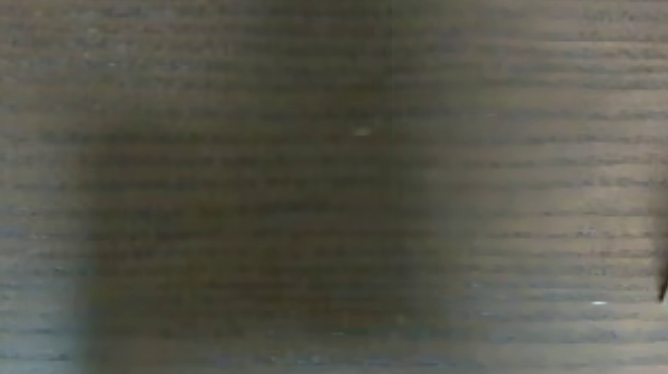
The z-distance from the camera to point <314, 230> is 0.137 metres.
The depth of point <27, 344> is 0.129 metres.
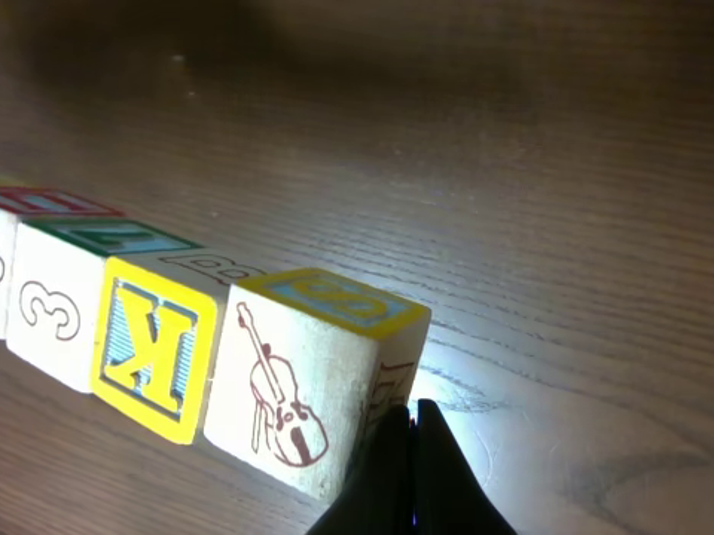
The z-distance from the camera to point <420, 187> is 0.210 metres.
The depth of the violin cube at <301, 390> is 0.083 metres.
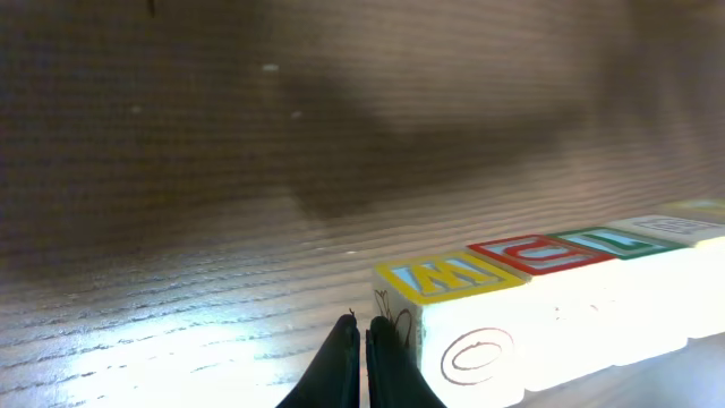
The z-distance from the camera to the yellow-topped block at <454, 306> is 0.078 metres.
The depth of point <24, 205> is 0.099 metres.
